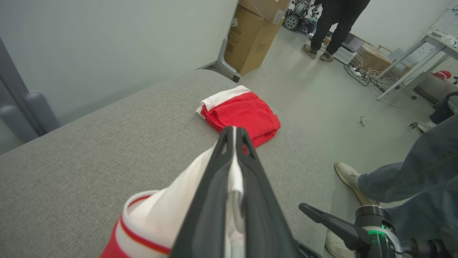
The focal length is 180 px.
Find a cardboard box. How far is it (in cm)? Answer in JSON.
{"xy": [253, 31], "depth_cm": 100.7}
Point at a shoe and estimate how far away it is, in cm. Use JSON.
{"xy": [349, 176], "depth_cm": 88.6}
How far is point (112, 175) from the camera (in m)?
0.252
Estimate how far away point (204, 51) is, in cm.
94.2
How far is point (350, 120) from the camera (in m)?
1.396
